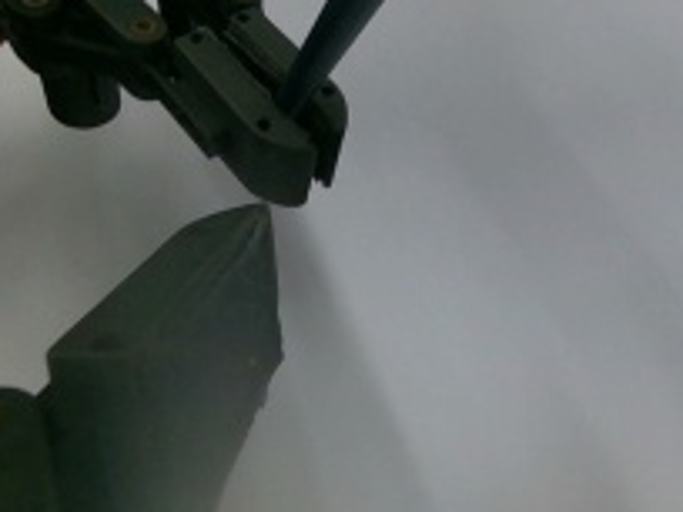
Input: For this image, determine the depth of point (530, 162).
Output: 26.2 centimeters
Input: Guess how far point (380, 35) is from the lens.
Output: 32.9 centimeters
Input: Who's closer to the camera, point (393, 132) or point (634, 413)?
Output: point (634, 413)
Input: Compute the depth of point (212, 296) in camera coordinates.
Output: 8.1 centimeters
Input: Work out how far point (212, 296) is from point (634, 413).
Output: 15.9 centimeters
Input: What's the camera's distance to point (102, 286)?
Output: 29.9 centimeters
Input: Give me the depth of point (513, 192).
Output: 25.7 centimeters
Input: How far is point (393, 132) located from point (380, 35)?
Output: 6.2 centimeters
